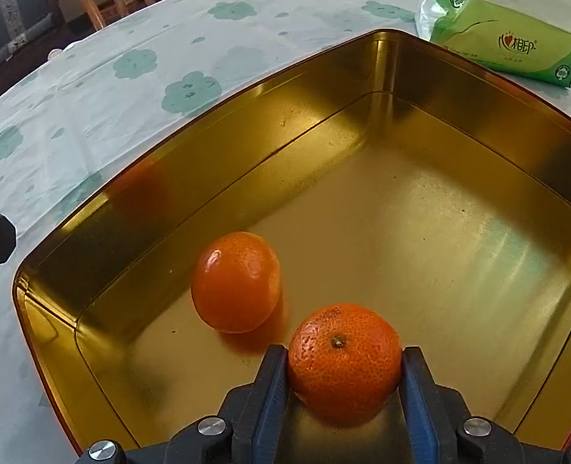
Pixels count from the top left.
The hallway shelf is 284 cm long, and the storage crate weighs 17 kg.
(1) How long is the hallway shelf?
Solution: The hallway shelf is 284 cm long.
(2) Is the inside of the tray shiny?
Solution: Yes, it is.
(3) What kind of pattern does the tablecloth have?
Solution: It has green flower-like shapes scattered over a pale background.
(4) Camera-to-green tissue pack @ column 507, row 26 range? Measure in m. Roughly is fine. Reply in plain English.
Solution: That's 0.21 metres.
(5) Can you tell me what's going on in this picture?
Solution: A black gripper is at a small orange citrus fruit in a shiny gold tray, with another smooth orange fruit-like item nearby on a table covered with a patterned cloth.
